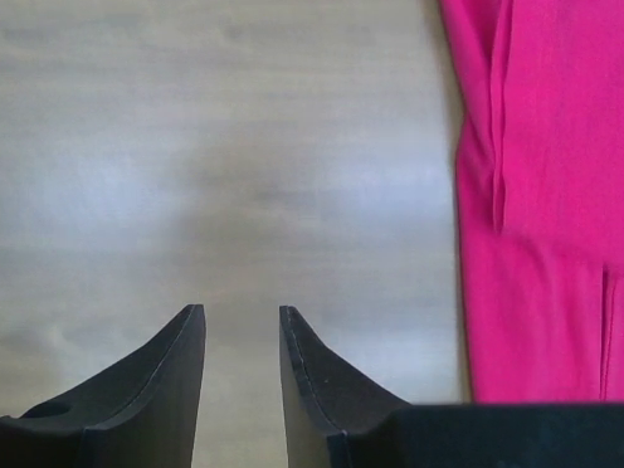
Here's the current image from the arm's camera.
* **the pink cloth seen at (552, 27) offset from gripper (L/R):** Right: 173 mm.
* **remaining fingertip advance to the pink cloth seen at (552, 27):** 196 mm.
